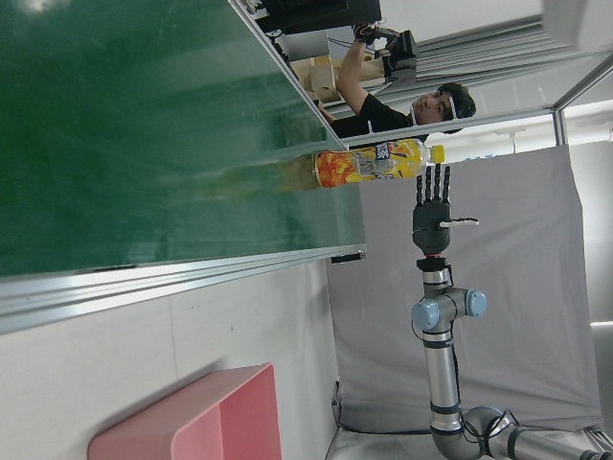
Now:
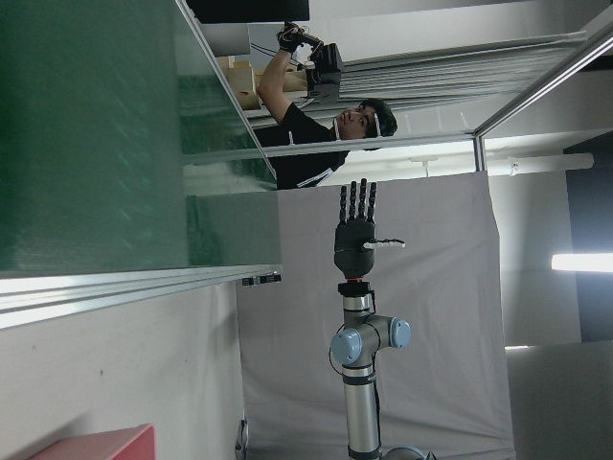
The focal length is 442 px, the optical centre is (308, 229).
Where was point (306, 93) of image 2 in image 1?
[383, 79]
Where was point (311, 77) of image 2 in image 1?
[388, 64]
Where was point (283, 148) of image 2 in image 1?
[362, 137]
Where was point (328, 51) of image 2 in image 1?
[402, 39]
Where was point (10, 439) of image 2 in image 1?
[184, 366]
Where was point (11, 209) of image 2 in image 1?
[222, 225]
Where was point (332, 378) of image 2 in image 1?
[417, 345]
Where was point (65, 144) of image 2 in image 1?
[236, 187]
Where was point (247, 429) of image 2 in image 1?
[341, 389]
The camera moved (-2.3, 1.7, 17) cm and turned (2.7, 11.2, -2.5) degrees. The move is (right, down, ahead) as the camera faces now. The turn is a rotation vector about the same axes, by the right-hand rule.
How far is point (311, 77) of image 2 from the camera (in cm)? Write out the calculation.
Match in image 1: (388, 64)
Lens distortion: small
Corrected for the turn = (388, 64) rotated by (-2.7, -11.2, 2.5) degrees = (307, 92)
Parallax in y = 92 − 77 = 15 px
Pixels from centre = 92 − 229 = -137 px
Depth = (focal length × move down − pixels from centre × move ahead) ÷ parallax = (442 × 1.7 − (-137) × 17) ÷ 15 = (751.4 − (-2329)) ÷ 15 = 3080.4 ÷ 15 = 205.4 cm
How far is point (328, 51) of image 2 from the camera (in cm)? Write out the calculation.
Match in image 1: (402, 39)
Lens distortion: small
Corrected for the turn = (402, 39) rotated by (-2.7, -11.2, 2.5) degrees = (321, 70)
Parallax in y = 70 − 51 = 19 px
Pixels from centre = 70 − 229 = -159 px
Depth = (focal length × move down − pixels from centre × move ahead) ÷ parallax = (442 × 1.7 − (-159) × 17) ÷ 19 = (751.4 − (-2703)) ÷ 19 = 3454.4 ÷ 19 = 181.8 cm
